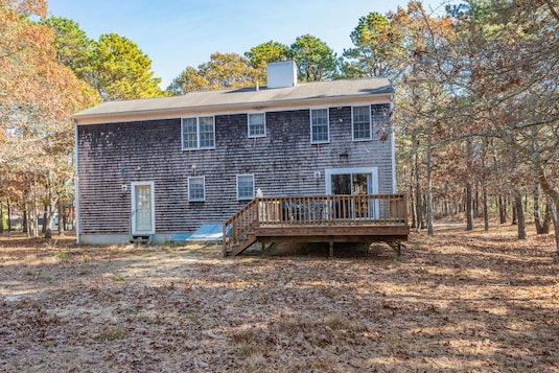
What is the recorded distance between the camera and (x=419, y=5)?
6058 mm

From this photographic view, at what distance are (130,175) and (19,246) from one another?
621 centimetres

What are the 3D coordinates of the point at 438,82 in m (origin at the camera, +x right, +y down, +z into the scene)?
(2.41, -1.59, 6.39)

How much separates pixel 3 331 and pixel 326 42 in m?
38.0

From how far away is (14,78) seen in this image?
55.9 feet

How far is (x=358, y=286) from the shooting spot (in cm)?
853

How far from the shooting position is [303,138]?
1597cm

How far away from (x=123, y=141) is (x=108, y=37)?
2043cm

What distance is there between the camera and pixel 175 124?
1696cm

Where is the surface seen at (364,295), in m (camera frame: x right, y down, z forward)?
(1.62, 2.10, 7.85)

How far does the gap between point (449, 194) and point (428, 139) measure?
25.7 m

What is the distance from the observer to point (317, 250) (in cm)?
1338

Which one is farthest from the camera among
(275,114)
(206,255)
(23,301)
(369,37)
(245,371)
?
(369,37)

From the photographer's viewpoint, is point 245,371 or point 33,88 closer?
point 245,371

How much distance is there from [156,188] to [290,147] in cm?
594

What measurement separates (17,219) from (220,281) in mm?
51038

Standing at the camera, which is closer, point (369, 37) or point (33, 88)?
point (33, 88)

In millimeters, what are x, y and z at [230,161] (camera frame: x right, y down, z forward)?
(-2011, -1012, 16462)

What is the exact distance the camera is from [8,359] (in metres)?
4.60

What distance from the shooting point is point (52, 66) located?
2071cm

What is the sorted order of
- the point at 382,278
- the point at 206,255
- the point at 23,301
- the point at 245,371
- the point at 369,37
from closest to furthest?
the point at 245,371, the point at 23,301, the point at 382,278, the point at 206,255, the point at 369,37

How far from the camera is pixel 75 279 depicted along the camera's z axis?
30.5 feet

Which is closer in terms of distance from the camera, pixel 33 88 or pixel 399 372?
pixel 399 372
